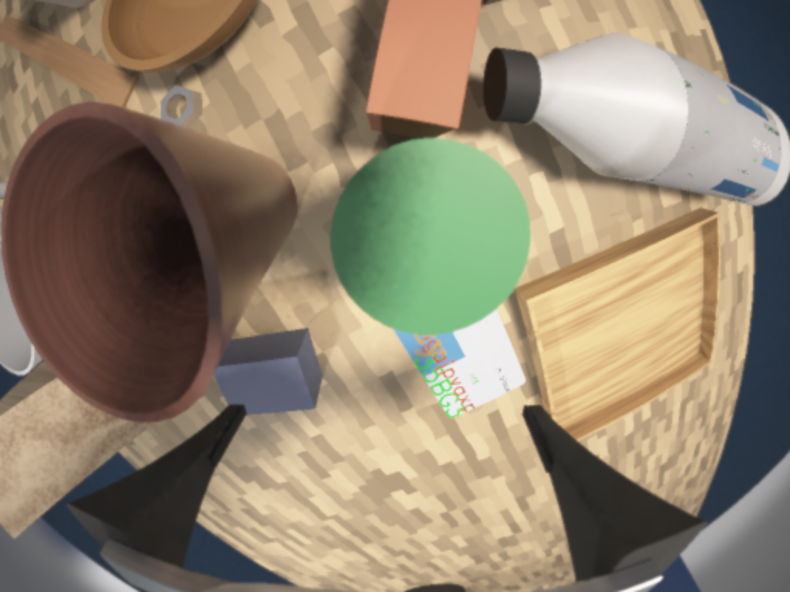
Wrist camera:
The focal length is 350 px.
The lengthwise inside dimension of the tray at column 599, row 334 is 14.5 cm.
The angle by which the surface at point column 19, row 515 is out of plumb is 27 degrees.
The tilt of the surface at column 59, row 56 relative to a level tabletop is 0 degrees.
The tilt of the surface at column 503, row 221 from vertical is 90 degrees.
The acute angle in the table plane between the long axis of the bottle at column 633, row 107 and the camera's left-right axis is 2 degrees.
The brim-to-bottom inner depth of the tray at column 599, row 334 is 1.5 cm.
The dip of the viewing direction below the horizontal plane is 68 degrees.
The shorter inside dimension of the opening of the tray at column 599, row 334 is 11.9 cm.
